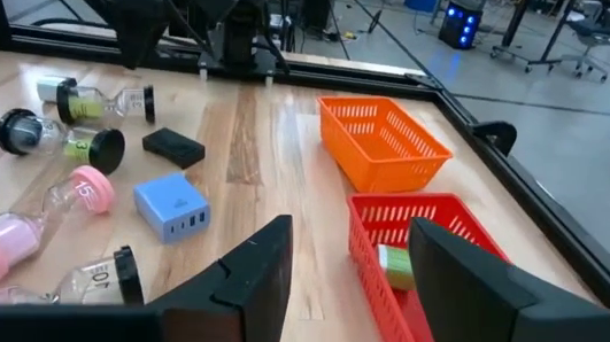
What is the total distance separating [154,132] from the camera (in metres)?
0.435

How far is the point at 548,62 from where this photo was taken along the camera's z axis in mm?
4354

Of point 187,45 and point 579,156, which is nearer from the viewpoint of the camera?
point 187,45

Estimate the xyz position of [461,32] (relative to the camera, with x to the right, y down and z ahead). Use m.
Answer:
(1.915, -1.698, 4.472)

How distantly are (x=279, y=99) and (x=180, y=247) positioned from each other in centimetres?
33.7

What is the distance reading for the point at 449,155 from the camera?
416 millimetres

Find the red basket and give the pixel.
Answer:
(418,315)

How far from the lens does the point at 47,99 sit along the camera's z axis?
1.547 ft

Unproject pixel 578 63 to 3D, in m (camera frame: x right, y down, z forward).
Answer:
(3.526, -1.386, 4.640)

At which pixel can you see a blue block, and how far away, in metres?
(174,203), 0.325 metres

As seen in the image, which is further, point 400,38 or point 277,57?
point 400,38

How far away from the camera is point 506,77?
4.029 metres

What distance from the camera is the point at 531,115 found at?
3.327 m

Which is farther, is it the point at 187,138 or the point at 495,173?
the point at 495,173

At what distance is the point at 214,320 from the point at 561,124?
399.1 centimetres

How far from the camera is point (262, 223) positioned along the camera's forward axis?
36.1 cm

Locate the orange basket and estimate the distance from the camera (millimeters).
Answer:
[385, 141], 521 millimeters

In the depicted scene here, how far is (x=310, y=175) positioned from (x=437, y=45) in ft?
15.742

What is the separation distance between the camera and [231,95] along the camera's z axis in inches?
22.71

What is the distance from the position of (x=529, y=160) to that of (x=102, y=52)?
2790 millimetres
